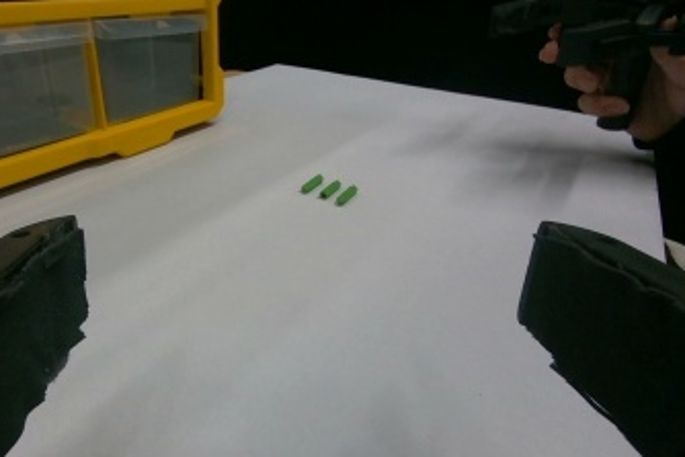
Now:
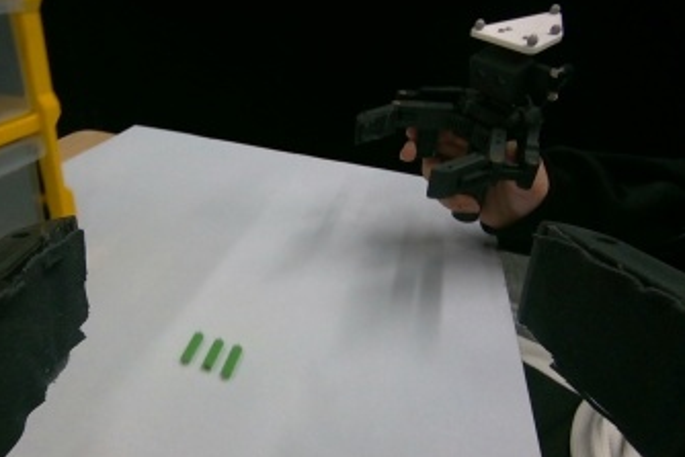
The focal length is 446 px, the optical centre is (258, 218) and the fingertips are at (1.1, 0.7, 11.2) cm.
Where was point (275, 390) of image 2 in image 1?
[384, 217]
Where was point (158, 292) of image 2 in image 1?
[286, 154]
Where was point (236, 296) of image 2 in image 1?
[357, 162]
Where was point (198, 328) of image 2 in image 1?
[319, 173]
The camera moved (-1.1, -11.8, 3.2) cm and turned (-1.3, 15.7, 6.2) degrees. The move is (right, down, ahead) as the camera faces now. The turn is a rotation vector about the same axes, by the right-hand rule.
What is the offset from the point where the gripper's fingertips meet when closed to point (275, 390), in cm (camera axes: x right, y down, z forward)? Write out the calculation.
Same point in image 1: (384, 217)
Lens distortion: small
Without the rotation = (384, 217) rotated by (1.3, -15.7, -6.2) degrees = (258, 200)
Disparity in y = 200 - 390 = -190 px
Pixels from centre = 200 - 218 = -18 px
Depth = (focal length * move down - pixels from centre * move ahead) / disparity = (446 * (-11.8) - (-18) * 3.2) / (-190) = (-5262.8 - (-57.6)) / (-190) = -5205.2 / (-190) = 27.4 cm
Right of the camera = (x - centre x) * depth / focal length = (275 - 258) * 27.4 / 446 = 1.0 cm
Down from the camera = (y - centre y) * depth / focal length = (390 - 218) * 27.4 / 446 = 10.6 cm
From the fingertips = (right, down, depth) - fingertips = (1.0, 10.6, 27.4) - (1.1, 0.7, 11.2) = (-0.1, 9.9, 16.2) cm
Would closing now pinch that exact spot? no
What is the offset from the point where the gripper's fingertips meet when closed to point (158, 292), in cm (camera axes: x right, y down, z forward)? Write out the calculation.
Same point in image 1: (286, 154)
Lens distortion: small
Without the rotation = (286, 154) rotated by (1.3, -15.7, -6.2) degrees = (154, 146)
Disparity in y = 146 - 292 = -146 px
Pixels from centre = 146 - 218 = -72 px
Depth = (focal length * move down - pixels from centre * move ahead) / disparity = (446 * (-11.8) - (-72) * 3.2) / (-146) = (-5262.8 - (-230.4)) / (-146) = -5032.4 / (-146) = 34.5 cm
Right of the camera = (x - centre x) * depth / focal length = (158 - 258) * 34.5 / 446 = -7.7 cm
Down from the camera = (y - centre y) * depth / focal length = (292 - 218) * 34.5 / 446 = 5.7 cm
From the fingertips = (right, down, depth) - fingertips = (-7.7, 5.7, 34.5) - (1.1, 0.7, 11.2) = (-8.8, 5.0, 23.3) cm
Would closing now pinch that exact spot? no
